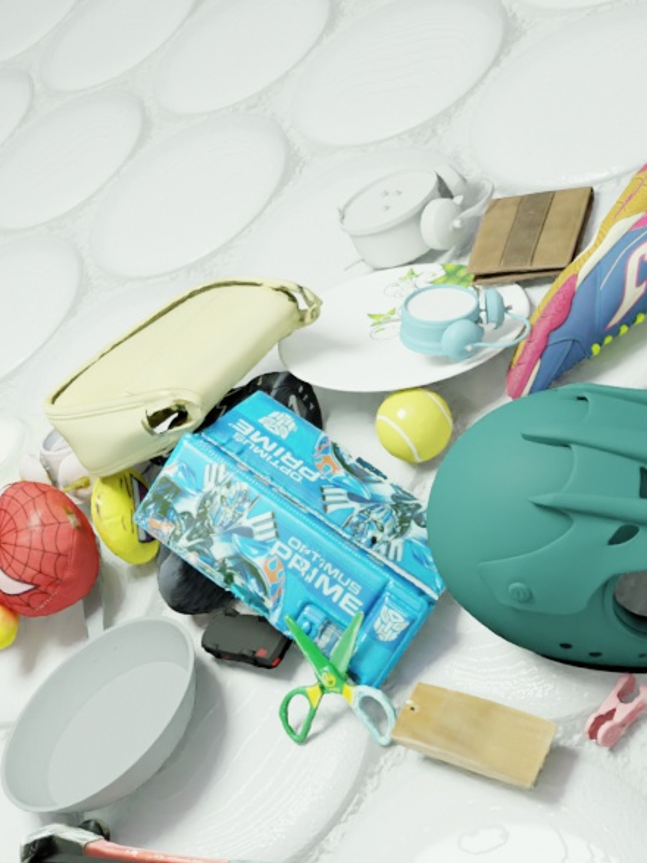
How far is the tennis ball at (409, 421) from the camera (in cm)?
116.3
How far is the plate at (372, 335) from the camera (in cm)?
124.3
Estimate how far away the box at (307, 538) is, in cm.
108.4
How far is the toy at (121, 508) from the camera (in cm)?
125.5
